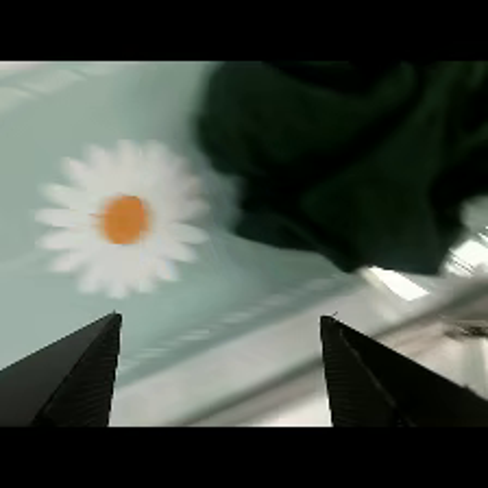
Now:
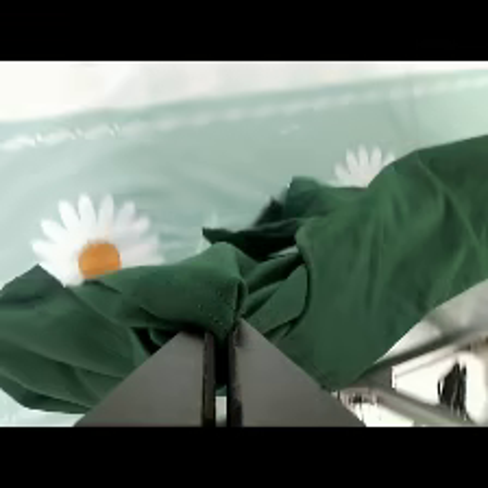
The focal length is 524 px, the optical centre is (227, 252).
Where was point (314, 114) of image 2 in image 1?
out of view
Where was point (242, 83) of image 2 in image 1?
out of view
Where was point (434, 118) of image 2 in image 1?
out of view
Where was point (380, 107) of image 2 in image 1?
out of view
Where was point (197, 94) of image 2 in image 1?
out of view
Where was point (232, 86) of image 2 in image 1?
out of view
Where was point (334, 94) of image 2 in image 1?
out of view
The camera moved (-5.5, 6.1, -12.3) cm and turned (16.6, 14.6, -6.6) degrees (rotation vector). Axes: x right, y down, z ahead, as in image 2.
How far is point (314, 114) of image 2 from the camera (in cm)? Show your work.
Same point in image 1: out of view, so can't triangulate
Depth: about 55.8 cm
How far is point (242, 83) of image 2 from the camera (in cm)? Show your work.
Same point in image 1: out of view, so can't triangulate
Depth: about 52.3 cm
